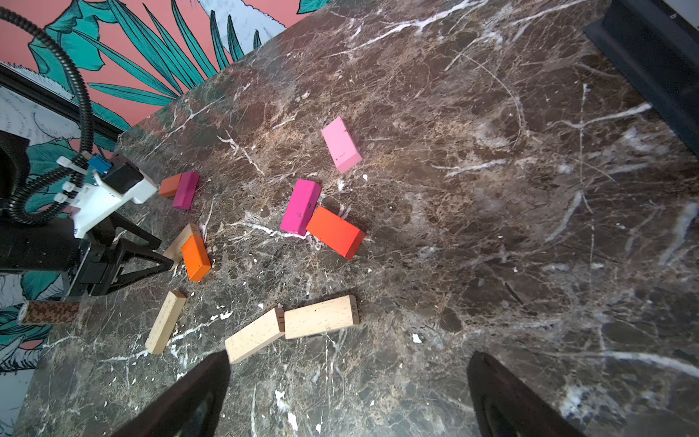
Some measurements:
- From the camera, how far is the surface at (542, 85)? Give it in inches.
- 8.4 in.
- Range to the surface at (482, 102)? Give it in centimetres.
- 23.5 cm.
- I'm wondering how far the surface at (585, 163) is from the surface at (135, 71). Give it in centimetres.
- 81.1 cm.
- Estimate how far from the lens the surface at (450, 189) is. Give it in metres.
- 0.225 m.
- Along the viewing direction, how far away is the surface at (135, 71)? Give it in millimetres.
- 557 mm.
